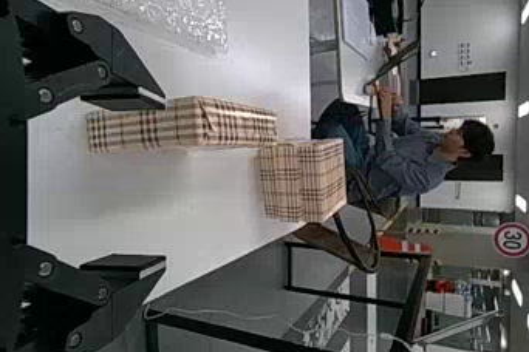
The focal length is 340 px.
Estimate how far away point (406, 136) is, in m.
2.00
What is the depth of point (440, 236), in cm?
735.0
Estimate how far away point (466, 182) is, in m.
10.06
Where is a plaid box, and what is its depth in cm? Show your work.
Position in the image: (302, 164)
Edges: (300, 140), (305, 220)
Span in the image = √((305 − 300)² + (220 − 140)²) = 80 px
Real span ≈ 11.0 cm
Depth = focal length × real span / span in the image = 340 × 11.0 / 80 = 46.8 cm
